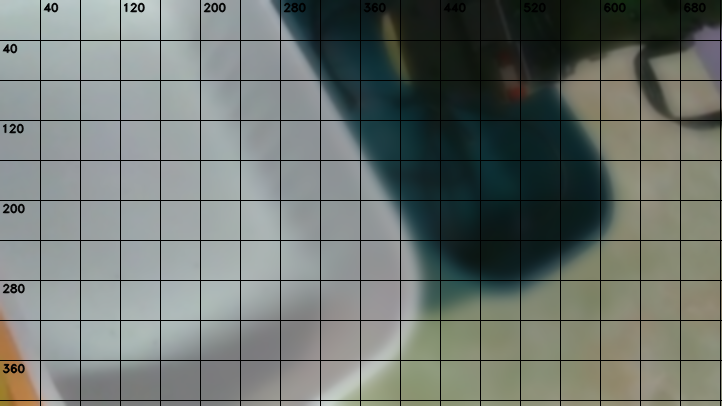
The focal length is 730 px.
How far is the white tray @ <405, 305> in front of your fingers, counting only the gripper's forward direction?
15.8 centimeters
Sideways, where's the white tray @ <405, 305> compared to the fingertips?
1.5 centimeters to the right
